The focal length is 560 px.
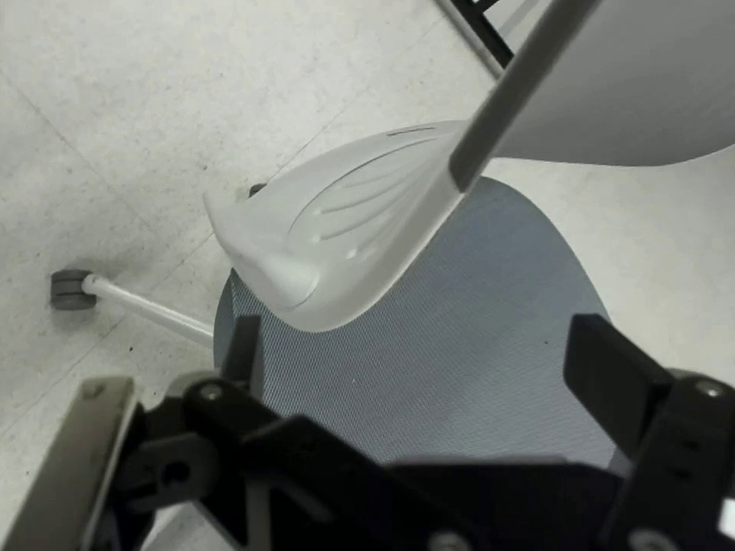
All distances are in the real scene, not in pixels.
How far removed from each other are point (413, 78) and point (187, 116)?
1.900ft

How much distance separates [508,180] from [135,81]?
2.999 feet

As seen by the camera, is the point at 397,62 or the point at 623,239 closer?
the point at 397,62

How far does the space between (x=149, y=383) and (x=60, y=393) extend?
13.4cm

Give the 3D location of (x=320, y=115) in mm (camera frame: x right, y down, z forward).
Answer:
(-101, -340, 1183)

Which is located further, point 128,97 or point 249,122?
point 249,122

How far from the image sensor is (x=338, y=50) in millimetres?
1244

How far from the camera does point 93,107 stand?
3.056ft

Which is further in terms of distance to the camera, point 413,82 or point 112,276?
point 413,82

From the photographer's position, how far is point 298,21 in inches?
47.30

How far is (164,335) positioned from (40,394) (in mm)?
205

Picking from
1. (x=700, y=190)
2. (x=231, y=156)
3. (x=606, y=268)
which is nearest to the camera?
(x=231, y=156)

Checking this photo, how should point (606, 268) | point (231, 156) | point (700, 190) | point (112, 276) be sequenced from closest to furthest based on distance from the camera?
point (112, 276)
point (231, 156)
point (606, 268)
point (700, 190)

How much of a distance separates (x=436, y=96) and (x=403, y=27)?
184mm

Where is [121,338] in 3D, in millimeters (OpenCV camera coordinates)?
(-401, 103, 885)

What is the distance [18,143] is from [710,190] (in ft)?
6.631

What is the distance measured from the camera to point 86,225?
34.98 inches

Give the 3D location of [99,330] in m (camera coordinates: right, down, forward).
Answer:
(-0.431, 0.088, 0.869)

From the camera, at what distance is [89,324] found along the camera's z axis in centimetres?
86.3

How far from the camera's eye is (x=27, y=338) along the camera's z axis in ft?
2.664

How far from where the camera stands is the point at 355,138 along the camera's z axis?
1.222 meters

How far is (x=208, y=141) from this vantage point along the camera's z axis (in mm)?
1033

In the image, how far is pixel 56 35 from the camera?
92.1 cm
